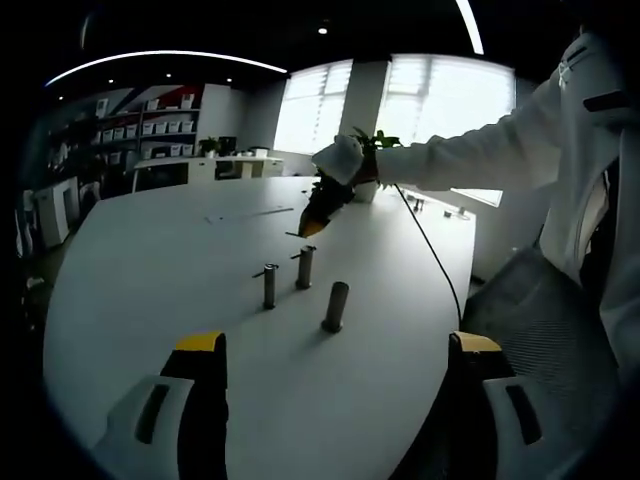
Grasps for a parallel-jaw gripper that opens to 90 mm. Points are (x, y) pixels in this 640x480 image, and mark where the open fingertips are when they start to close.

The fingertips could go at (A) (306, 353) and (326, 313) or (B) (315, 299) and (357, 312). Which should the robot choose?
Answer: B

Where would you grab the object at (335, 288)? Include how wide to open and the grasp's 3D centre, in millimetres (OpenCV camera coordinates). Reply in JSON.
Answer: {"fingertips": [[326, 297], [348, 315]], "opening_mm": 37, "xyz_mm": [3, 73, 241]}

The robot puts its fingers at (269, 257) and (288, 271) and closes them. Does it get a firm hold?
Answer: No

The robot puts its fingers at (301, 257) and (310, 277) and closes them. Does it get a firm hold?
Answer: Yes

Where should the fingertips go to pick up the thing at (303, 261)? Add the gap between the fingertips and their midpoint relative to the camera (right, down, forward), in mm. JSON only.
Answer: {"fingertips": [[297, 259], [318, 273]], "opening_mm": 48, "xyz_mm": [-41, 33, 316]}

